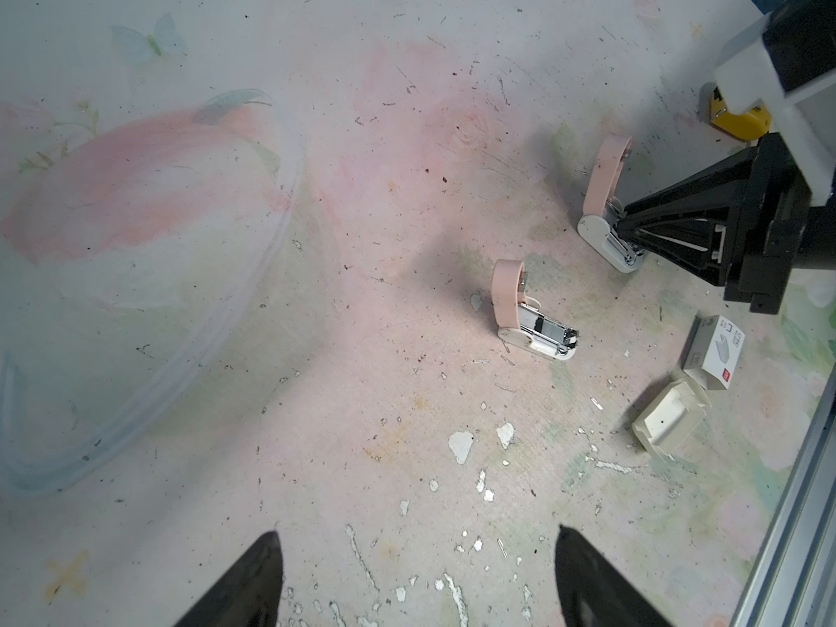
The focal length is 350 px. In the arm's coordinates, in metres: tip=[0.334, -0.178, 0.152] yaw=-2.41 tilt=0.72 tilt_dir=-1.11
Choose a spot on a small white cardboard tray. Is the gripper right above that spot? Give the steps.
Small white cardboard tray: pixel (669, 421)
Spot straight below the gripper: (364, 475)
Offset right in the picture: about 0.245 m
Offset up in the picture: about 0.032 m
Picture right, in the arm's axes = (cos(yaw), sin(yaw)) = (cos(-2.41), sin(-2.41)) = (-0.744, -0.668)
Picture up, in the arm's axes = (-sin(yaw), cos(yaw)) = (0.668, -0.744)
Move = offset right * picture right + offset up * picture up = 0.245 * (-0.744, -0.668) + 0.032 * (0.668, -0.744) = (-0.161, -0.187) m
Goal = tip + move = (0.334, -0.178) + (-0.161, -0.187) = (0.173, -0.365) m
Distance to move = sqrt((-0.161)^2 + (-0.187)^2) = 0.247 m
Lined up (within 0.02 m)? 0.247 >= 0.02, so no
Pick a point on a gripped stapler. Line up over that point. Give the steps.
Gripped stapler: pixel (601, 184)
Spot straight below the gripper: (364, 475)
Offset right in the picture: about 0.167 m
Offset up in the picture: about 0.193 m
Picture right, in the arm's axes = (cos(yaw), sin(yaw)) = (cos(-2.41), sin(-2.41)) = (-0.744, -0.668)
Picture up, in the arm's axes = (-sin(yaw), cos(yaw)) = (0.668, -0.744)
Move = offset right * picture right + offset up * picture up = 0.167 * (-0.744, -0.668) + 0.193 * (0.668, -0.744) = (0.005, -0.255) m
Goal = tip + move = (0.334, -0.178) + (0.005, -0.255) = (0.339, -0.433) m
Distance to move = sqrt(0.005^2 + (-0.255)^2) = 0.255 m
Already lined up (within 0.02 m)? 0.255 >= 0.02, so no
